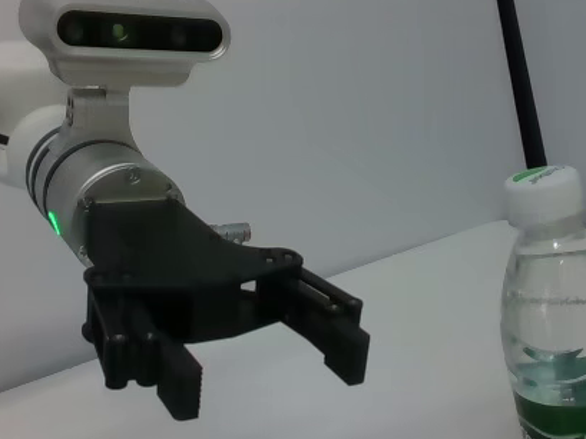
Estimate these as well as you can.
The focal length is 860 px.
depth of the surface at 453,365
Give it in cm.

approx. 61.9 cm

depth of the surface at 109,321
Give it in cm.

approx. 32.6 cm

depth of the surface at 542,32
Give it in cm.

approx. 83.2 cm

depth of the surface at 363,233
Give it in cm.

approx. 87.9 cm

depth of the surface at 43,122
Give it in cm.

approx. 45.8 cm

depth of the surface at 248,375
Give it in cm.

approx. 69.1 cm

